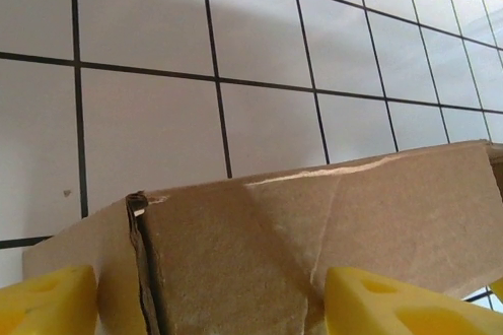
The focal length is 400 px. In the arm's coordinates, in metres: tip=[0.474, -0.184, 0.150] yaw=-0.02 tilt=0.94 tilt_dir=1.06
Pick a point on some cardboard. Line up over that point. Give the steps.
Cardboard: at (223, 261)
Spot straight below the gripper: (209, 285)
Offset right in the image ≈ -0.005 m, after correcting for the viewing angle (in raw pixels, the point is right of the landing spot)
Offset up in the image ≈ 0.005 m
Image right, in the arm's axes = (cos(yaw), sin(yaw)) = (cos(-0.02), sin(-0.02)) = (1.000, -0.020)
Image up, in the arm's axes = (-sin(yaw), cos(yaw)) = (0.020, 1.000)
Move = offset right · image right + offset up · image up = -0.005 · (1.000, -0.020) + 0.005 · (0.020, 1.000) = (-0.005, 0.005) m
Target = tip + move = (0.474, -0.184) + (-0.005, 0.005) = (0.469, -0.179) m
Length of the move = √((-0.005)² + 0.005²) = 0.007 m
Already lined up (within 0.02 m)? 0.007 < 0.02, so yes
